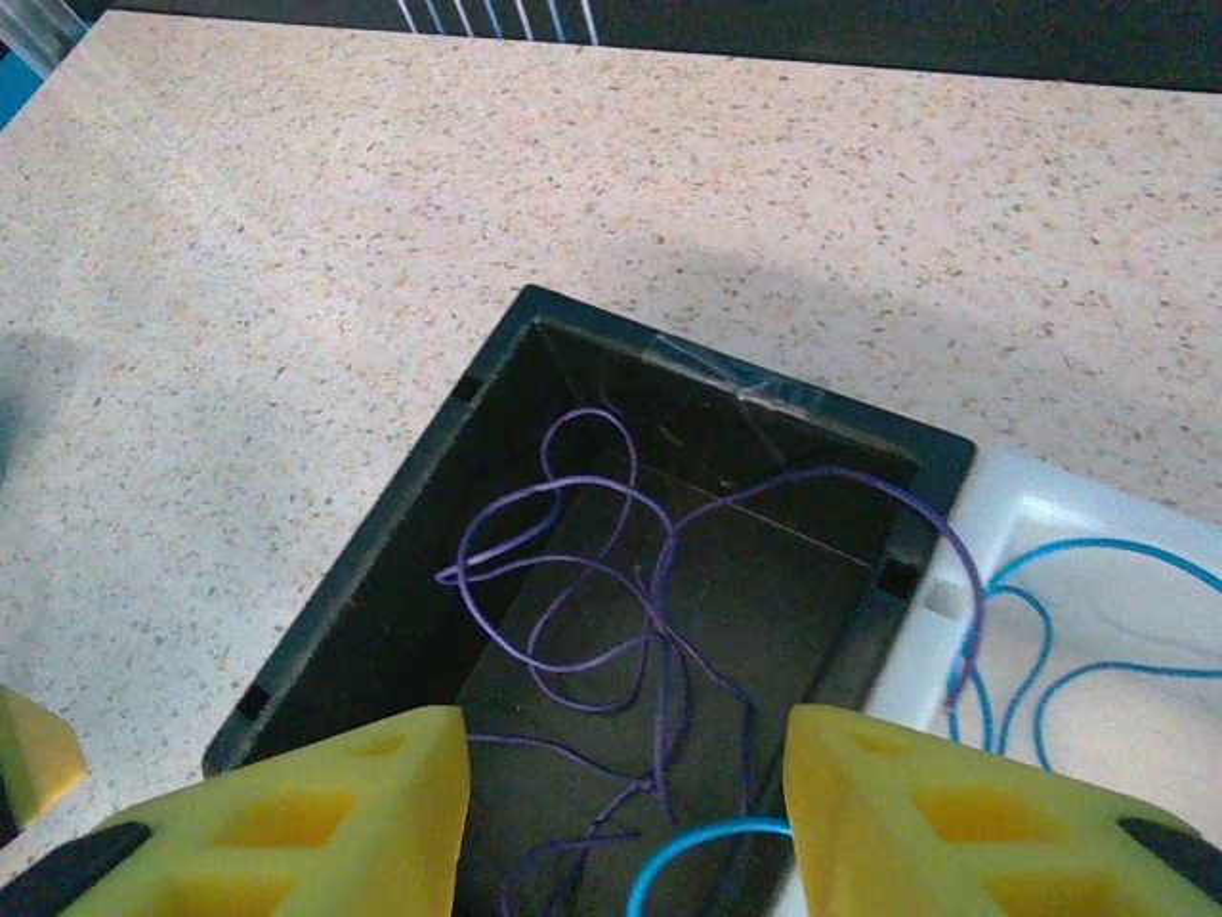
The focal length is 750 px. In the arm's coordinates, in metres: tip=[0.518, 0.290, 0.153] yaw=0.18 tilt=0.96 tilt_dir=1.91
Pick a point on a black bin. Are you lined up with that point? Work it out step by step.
Black bin: at (392, 574)
Spot straight below the gripper: (726, 804)
Gap right in the image ≈ -0.075 m
Gap up in the image ≈ 0.051 m
Image right, in the arm's axes = (cos(yaw), sin(yaw)) = (cos(0.18), sin(0.18)) = (0.984, 0.179)
Image up, in the arm's axes = (-sin(yaw), cos(yaw)) = (-0.179, 0.984)
Move = gap right * image right + gap up * image up = -0.075 * (0.984, 0.179) + 0.051 * (-0.179, 0.984) = (-0.083, 0.037) m
New position = tip + move = (0.518, 0.290) + (-0.083, 0.037) = (0.435, 0.327) m
Distance to move = sqrt((-0.083)^2 + 0.037^2) = 0.091 m
Lined up (within 0.02 m)? 0.091 >= 0.02, so no
